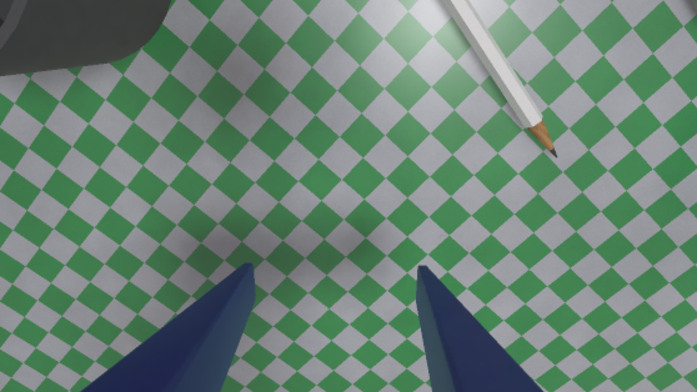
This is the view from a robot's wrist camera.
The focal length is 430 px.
Question: Along the optical axis, what's the offset from the point at 351,42 to the point at 521,222? (Unit: m) Round it.
Answer: About 0.03 m

Question: How far is the pencil at pixel 488,50 from me, looking through this camera? (Unit: m) Round it.
Answer: About 0.19 m

Question: what depth is the point at 515,94 at
(Unit: m) Round it.
Answer: About 0.19 m

Question: Please report the distance between the lens and the point at 265,164. (Unit: m) Round it.
Answer: About 0.22 m

Question: From the camera, how far is the point at 505,169? (Unit: m) Round it.
Answer: About 0.22 m

Question: Please tell me the depth of the point at 304,207 as seen from the camera. (Unit: m) Round it.
Answer: About 0.23 m

Question: What depth does the camera see the point at 491,286 at? (Unit: m) Round it.
Answer: About 0.24 m

